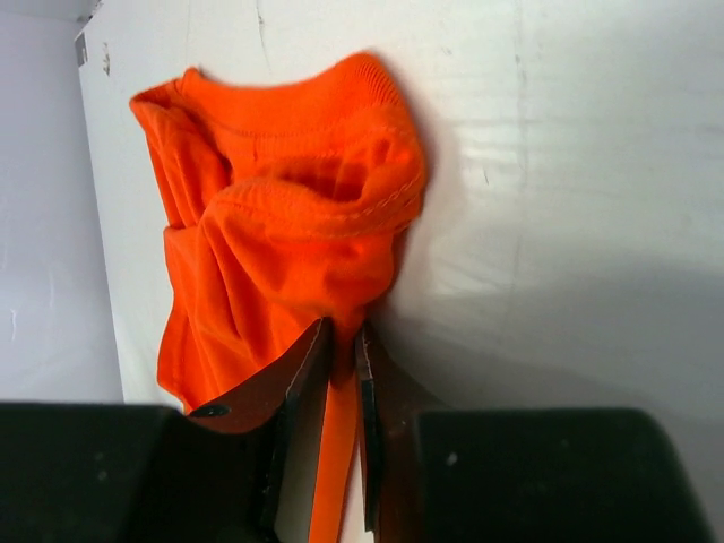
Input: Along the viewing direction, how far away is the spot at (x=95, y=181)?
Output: 71.1cm, roughly.
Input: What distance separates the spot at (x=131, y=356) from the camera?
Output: Depth: 65.5cm.
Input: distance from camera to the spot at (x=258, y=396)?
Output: I'd estimate 8.2cm.
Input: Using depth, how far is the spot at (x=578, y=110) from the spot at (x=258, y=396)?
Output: 7.9cm or so.
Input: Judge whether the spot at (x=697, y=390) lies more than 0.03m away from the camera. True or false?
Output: true
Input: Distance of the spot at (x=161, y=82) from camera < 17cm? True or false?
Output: false
